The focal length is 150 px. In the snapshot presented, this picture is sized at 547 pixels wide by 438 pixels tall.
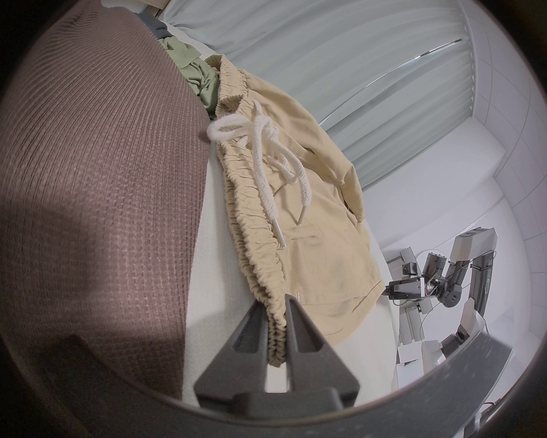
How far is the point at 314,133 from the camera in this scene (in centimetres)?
15.5

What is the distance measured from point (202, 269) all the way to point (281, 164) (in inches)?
4.00

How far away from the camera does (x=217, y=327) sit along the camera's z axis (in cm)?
5.9

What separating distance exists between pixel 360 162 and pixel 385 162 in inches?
15.61

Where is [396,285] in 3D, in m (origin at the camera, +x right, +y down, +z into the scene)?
(0.304, 0.164, 0.278)

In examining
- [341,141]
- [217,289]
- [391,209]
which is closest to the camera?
[217,289]

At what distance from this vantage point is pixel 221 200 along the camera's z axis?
0.308 ft

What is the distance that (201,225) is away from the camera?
0.08 metres

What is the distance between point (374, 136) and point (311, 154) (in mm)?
1692

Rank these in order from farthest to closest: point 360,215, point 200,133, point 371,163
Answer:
1. point 371,163
2. point 360,215
3. point 200,133

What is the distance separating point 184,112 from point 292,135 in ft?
0.36

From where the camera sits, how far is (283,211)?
0.12m

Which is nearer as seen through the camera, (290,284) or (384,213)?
(290,284)

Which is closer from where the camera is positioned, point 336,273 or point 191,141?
point 191,141

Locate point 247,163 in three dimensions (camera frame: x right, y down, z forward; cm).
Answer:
(-1.8, -3.8, 9.7)

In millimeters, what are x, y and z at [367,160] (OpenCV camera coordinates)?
(1118, -696, 1507)

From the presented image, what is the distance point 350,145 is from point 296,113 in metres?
1.57

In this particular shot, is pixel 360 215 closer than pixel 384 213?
Yes

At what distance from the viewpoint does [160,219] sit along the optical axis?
5.9 centimetres

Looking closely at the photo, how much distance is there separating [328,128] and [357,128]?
29.3cm

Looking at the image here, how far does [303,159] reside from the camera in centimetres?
17.5

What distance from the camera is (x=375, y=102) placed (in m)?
0.91

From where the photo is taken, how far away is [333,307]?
113 mm
